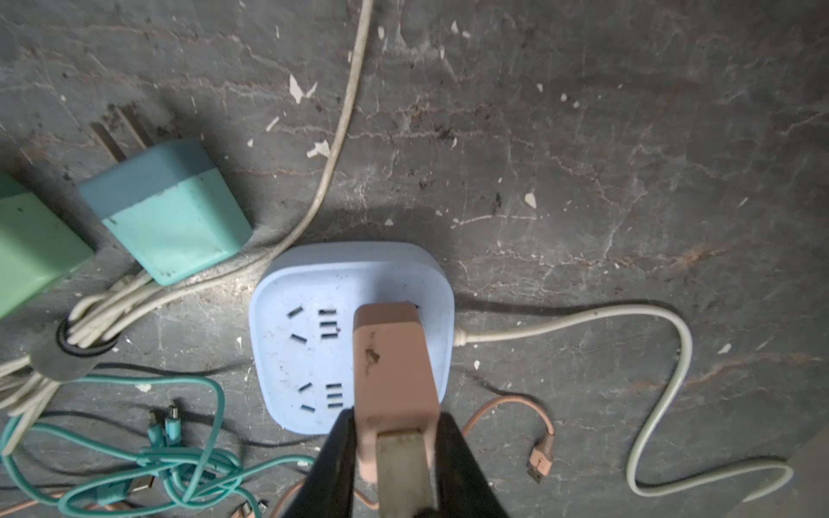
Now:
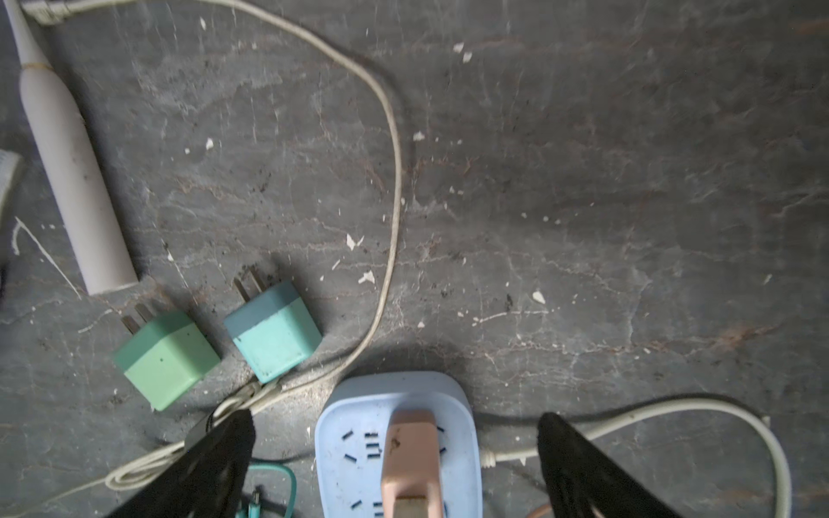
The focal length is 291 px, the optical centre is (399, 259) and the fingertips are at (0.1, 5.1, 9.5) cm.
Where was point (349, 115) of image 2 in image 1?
out of view
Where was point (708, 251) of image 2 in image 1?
[708, 166]
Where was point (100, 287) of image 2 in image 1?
out of view
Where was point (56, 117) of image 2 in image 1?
out of view
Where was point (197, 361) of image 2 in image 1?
[48, 252]
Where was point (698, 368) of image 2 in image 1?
[652, 284]
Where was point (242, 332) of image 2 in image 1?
[117, 210]
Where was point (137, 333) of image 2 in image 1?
out of view
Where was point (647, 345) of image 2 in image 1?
[619, 260]
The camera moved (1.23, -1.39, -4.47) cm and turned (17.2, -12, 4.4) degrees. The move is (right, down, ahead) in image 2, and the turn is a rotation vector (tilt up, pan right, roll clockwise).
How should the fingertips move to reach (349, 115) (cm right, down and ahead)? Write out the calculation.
In image 1: out of view, so can't triangulate
Depth by eye ≈ 18.3 cm
Right of the camera ≈ -3.1 cm
Down from the camera ≈ -8.5 cm
Offset = (right, down, depth) - fingertips = (-3.1, -8.5, 18.3) - (0.1, 5.1, 9.5) = (-3.2, -13.6, 8.8) cm
Between the fingers? no
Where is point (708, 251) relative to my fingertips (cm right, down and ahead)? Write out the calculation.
In image 1: (708, 166)
Lens distortion: small
Corrected for the turn = (708, 166) rotated by (-17.2, 12, -4.4) degrees = (836, 213)
Parallax in x = 836 - 708 = 128 px
Pixels from centre = 836 - 399 = 437 px
Depth = (focal length × move right - pixels from centre × move ahead) / parallax = (291 × 1.23 - 437 × (-4.47)) / 128 = (357.93 - (-1953.39)) / 128 = 2311.32 / 128 = 18.1 cm
Right of the camera ≈ 19.4 cm
Down from the camera ≈ -0.5 cm
Offset = (right, down, depth) - fingertips = (19.4, -0.5, 18.1) - (0.1, 5.1, 9.5) = (19.3, -5.6, 8.6) cm
Between the fingers? no
